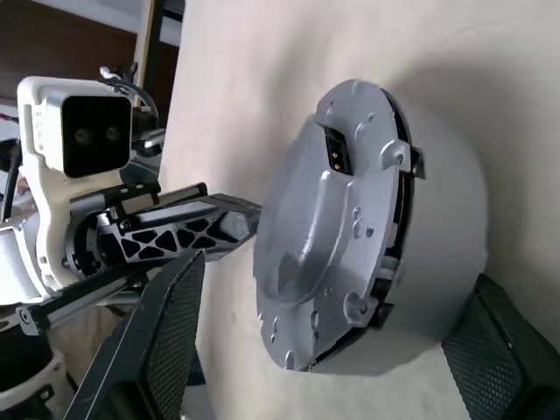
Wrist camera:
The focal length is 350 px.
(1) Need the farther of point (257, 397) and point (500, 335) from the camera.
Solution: point (257, 397)
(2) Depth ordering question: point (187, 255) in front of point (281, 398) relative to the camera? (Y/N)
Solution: Y
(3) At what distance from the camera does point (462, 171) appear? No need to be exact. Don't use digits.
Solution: eight centimetres
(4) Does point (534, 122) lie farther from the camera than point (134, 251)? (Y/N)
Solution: N
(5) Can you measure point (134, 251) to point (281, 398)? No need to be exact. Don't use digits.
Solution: ten centimetres
